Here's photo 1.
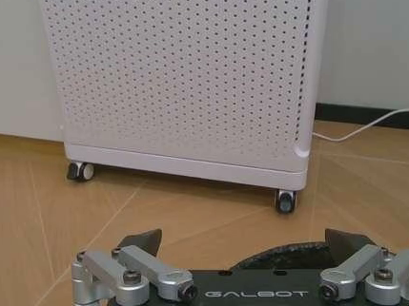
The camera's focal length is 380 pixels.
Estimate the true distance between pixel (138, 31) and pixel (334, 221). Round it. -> 53 centimetres
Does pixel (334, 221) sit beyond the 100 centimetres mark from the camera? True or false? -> False
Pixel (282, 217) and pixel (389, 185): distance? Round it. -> 29 centimetres
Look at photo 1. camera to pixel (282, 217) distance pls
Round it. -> 76 centimetres
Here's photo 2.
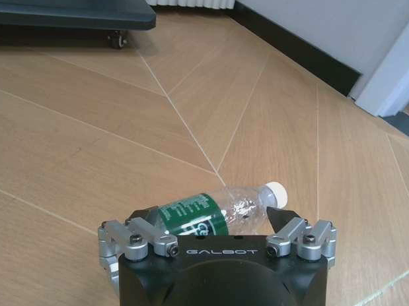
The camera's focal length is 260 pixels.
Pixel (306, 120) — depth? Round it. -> 51 centimetres
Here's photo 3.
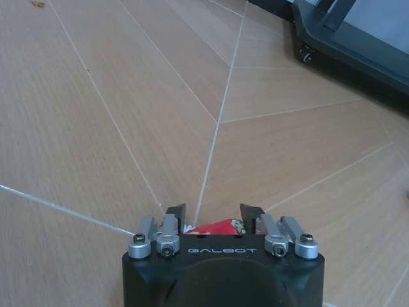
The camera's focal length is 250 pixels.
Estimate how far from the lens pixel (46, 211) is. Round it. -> 20 centimetres
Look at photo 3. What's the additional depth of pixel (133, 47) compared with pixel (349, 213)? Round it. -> 8 centimetres
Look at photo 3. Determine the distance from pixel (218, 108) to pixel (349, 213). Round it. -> 24 centimetres
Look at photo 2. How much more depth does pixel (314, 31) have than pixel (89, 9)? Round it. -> 20 centimetres
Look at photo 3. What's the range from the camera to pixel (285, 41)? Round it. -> 77 centimetres
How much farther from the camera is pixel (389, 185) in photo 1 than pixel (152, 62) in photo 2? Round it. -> 28 centimetres
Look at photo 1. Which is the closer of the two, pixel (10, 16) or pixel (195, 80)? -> Pixel (195, 80)
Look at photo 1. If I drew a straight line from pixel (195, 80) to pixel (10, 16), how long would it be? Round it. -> 44 centimetres
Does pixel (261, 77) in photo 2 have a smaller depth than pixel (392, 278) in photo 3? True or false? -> False
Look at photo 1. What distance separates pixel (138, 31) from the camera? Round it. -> 69 centimetres
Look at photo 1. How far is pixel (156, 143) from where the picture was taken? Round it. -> 79 centimetres
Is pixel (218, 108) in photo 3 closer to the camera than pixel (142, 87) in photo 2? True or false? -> True
